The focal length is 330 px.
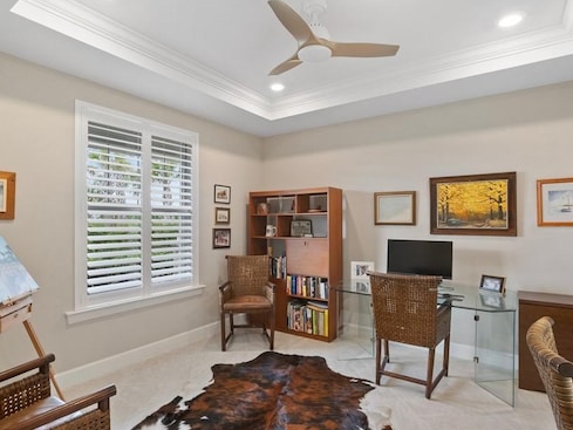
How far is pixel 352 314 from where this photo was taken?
13.8 ft

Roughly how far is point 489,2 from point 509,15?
28 centimetres

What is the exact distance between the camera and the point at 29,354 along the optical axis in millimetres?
2532

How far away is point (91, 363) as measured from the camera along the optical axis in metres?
2.87

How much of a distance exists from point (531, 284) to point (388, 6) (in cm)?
279

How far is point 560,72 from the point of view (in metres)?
3.01

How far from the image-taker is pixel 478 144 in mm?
3549

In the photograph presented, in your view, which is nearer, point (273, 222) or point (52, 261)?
point (52, 261)

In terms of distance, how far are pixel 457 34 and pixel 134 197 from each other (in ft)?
10.6

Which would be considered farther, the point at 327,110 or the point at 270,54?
the point at 327,110

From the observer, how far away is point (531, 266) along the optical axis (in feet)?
10.6

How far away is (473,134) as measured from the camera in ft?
11.7

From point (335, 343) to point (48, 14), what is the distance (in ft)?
12.9

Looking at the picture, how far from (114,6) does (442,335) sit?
11.8 feet

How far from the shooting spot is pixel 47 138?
8.81ft

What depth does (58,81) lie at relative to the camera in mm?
2775

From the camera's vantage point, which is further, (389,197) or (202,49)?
(389,197)

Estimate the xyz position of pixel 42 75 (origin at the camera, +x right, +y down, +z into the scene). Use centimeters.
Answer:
(-201, -115, 268)

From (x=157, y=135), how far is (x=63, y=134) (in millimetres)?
936

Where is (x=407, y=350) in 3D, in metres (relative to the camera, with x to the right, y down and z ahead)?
(1.34, 1.52, 3.70)

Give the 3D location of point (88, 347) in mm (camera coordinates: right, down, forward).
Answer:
(-1789, 1196, 2871)

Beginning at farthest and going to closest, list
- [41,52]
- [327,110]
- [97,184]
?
[327,110] → [97,184] → [41,52]

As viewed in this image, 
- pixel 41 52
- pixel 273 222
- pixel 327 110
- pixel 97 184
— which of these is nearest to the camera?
pixel 41 52
